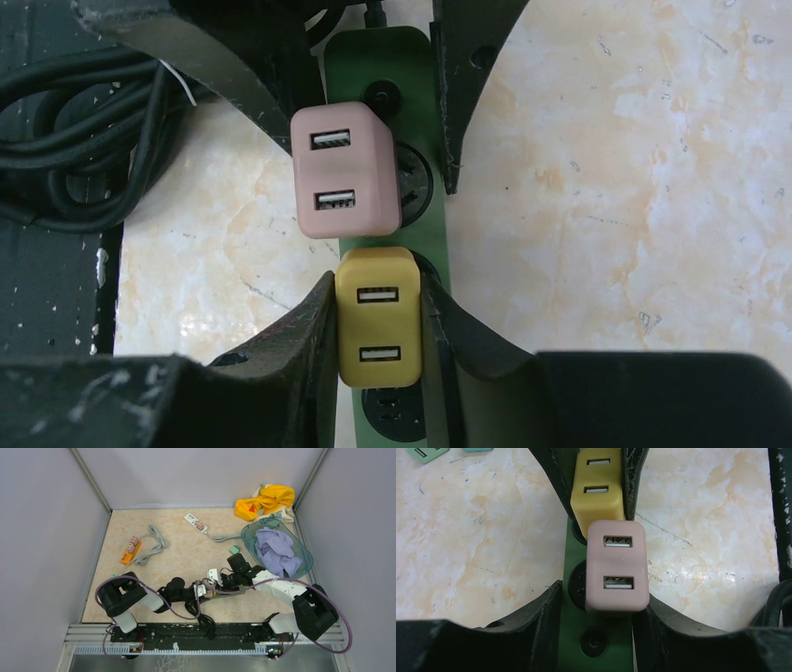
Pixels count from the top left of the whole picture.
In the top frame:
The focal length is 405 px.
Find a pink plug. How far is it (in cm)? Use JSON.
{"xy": [341, 182], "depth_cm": 11.7}
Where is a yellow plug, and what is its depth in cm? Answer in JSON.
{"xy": [378, 321], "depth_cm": 12.0}
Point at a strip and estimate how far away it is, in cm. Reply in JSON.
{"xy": [396, 66], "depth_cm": 16.2}
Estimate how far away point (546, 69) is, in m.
0.201
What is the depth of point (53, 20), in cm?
19.1
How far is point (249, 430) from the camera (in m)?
0.049
